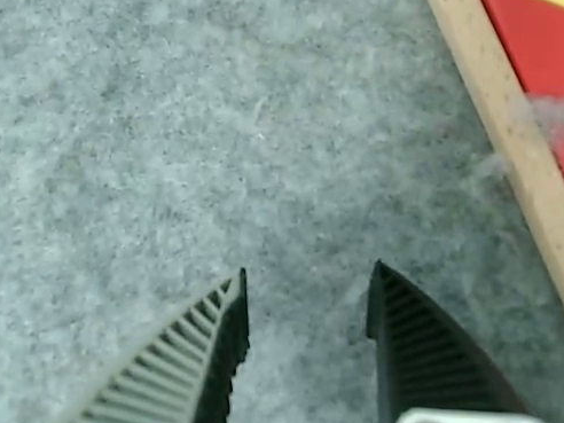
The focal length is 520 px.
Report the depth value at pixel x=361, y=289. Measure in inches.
5.5in.
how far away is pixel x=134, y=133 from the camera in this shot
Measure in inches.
6.1in.
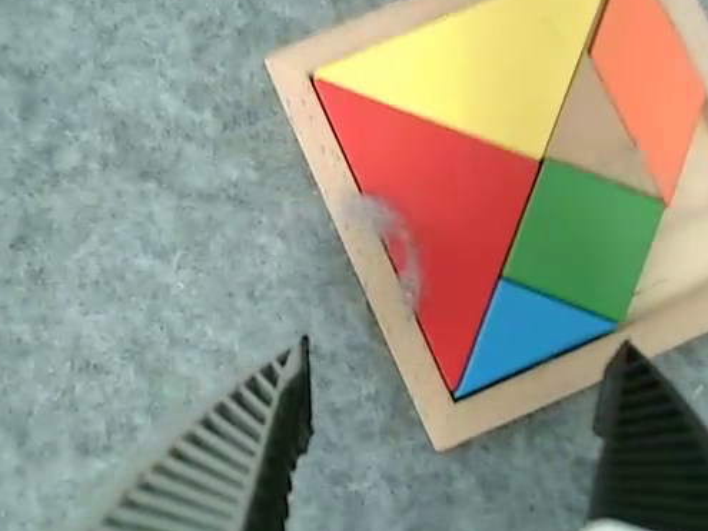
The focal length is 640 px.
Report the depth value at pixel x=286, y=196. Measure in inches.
7.5in.
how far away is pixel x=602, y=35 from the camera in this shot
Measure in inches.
7.2in.
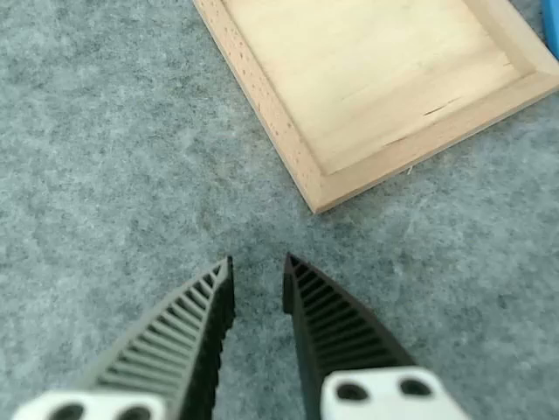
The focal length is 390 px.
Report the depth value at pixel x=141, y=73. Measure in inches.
7.0in.
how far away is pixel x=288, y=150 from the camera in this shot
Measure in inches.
6.3in.
